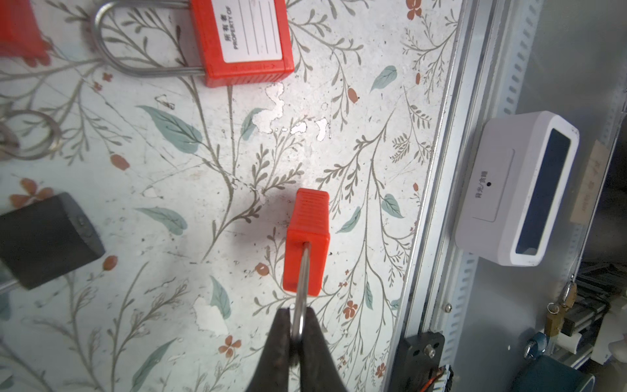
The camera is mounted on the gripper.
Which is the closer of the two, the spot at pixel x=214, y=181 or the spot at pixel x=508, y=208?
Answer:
The spot at pixel x=214, y=181.
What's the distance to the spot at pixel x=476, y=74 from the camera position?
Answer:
About 220 mm.
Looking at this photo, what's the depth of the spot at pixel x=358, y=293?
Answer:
About 196 mm.
